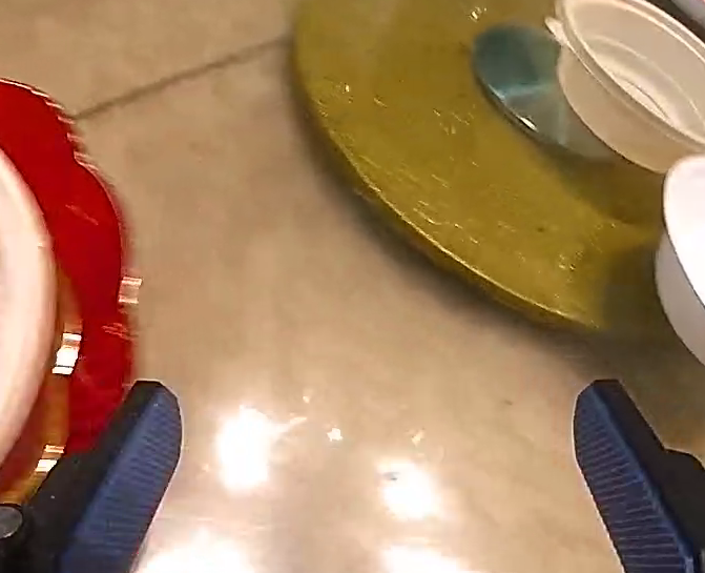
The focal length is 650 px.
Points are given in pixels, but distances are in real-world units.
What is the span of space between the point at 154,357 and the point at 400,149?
15.2 cm

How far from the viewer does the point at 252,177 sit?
0.299 meters

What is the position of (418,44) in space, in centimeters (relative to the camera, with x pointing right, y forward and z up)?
(3.8, 35.6, 13.9)

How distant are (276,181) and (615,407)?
0.225 m

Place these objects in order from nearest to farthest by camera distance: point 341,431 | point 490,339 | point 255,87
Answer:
point 341,431 → point 490,339 → point 255,87

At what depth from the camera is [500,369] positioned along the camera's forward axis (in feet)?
0.932

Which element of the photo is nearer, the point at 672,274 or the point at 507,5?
the point at 672,274

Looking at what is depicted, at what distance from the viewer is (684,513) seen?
0.078m

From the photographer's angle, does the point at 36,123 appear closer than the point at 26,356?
No

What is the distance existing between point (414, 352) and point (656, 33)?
0.286 meters

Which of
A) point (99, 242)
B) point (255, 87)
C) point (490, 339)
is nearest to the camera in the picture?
point (99, 242)

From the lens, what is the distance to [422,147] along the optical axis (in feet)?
1.026

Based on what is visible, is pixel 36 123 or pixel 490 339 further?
pixel 490 339

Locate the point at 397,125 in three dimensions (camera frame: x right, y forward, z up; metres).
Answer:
(0.022, 0.316, 0.080)

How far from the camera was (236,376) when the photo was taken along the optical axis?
0.247m

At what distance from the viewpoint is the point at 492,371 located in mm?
283

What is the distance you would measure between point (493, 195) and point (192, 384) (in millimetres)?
168

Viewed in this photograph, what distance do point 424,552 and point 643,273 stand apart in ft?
0.600

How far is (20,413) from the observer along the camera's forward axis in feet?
0.444

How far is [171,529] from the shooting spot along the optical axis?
209 mm

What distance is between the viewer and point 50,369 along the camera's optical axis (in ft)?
0.503

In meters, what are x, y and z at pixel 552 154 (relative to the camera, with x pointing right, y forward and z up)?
(0.110, 0.340, 0.072)

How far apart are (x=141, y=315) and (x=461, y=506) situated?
147mm
